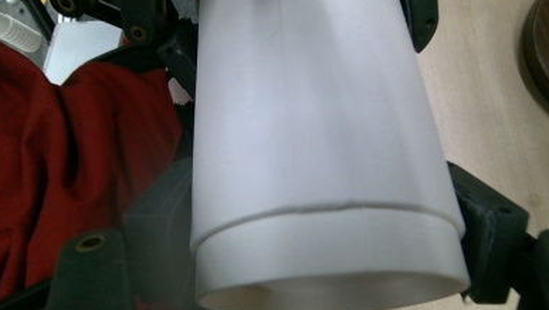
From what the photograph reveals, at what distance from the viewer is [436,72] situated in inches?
6.62

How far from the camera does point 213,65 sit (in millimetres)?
73

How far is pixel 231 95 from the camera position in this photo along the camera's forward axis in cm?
6.6

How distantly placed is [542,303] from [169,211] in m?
0.077

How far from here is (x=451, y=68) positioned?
0.166 m

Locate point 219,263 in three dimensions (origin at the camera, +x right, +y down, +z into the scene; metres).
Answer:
(-0.010, 0.020, 0.057)

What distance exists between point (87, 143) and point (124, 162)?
0.104ft

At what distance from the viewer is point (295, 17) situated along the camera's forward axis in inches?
2.64

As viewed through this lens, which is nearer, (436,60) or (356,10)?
(356,10)

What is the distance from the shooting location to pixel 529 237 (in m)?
0.067

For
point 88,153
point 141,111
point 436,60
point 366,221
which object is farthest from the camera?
point 141,111

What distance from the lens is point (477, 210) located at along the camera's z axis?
0.222 feet

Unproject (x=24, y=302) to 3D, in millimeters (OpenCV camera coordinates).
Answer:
(-50, 30, 63)

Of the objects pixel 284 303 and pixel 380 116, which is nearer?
pixel 380 116

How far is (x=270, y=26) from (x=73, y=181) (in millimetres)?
237

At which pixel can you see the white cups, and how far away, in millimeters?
(317, 147), 56 millimeters

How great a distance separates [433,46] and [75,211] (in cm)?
26.0

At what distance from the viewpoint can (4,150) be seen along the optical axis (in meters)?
0.251
